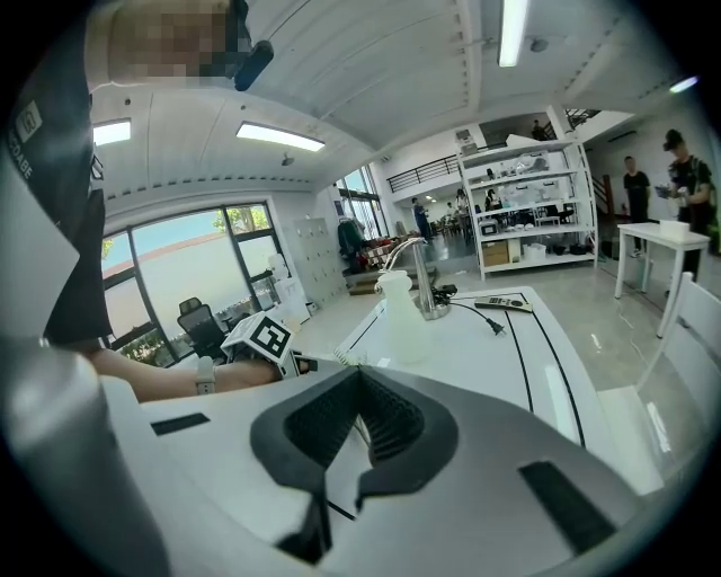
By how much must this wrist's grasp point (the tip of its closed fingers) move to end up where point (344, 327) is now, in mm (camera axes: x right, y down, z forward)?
(-251, 557, 2319)

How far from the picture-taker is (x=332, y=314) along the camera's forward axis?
116.85 inches

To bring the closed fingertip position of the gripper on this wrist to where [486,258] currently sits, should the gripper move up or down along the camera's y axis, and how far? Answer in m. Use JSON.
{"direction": "up", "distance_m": 0.461}

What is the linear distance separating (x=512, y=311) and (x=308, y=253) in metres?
3.243

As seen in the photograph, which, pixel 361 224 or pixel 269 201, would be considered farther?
pixel 361 224

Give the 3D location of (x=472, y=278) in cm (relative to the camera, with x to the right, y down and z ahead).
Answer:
(179.4, -10.7, 247.8)

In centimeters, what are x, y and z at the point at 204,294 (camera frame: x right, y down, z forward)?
(-260.2, 15.2, 222.1)

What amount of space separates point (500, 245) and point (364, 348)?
271.3 cm

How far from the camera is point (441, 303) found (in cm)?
52.6

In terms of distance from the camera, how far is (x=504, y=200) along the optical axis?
1.982 m

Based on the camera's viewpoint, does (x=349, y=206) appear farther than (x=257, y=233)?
Yes

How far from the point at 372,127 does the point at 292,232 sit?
91.94 inches

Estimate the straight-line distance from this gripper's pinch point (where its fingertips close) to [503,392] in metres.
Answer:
0.298

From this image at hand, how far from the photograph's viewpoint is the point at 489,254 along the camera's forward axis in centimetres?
219.3

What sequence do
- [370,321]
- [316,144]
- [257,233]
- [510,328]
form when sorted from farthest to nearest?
[257,233], [316,144], [370,321], [510,328]

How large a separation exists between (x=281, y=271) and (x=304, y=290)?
2.318 feet

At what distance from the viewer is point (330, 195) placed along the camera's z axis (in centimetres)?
439.6

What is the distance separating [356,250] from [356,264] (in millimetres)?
376

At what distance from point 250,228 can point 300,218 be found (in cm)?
110.6

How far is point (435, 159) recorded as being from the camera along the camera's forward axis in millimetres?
5360

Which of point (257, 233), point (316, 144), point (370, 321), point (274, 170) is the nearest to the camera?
point (370, 321)

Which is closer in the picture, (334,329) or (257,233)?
(334,329)

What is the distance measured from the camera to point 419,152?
547.3 centimetres

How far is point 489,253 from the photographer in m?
2.188

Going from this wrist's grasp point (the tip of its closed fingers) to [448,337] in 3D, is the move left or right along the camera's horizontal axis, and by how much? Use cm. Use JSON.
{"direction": "right", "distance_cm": 23.0}

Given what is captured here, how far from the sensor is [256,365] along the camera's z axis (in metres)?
0.193

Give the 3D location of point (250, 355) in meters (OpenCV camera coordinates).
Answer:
(-0.155, 0.098, 0.203)
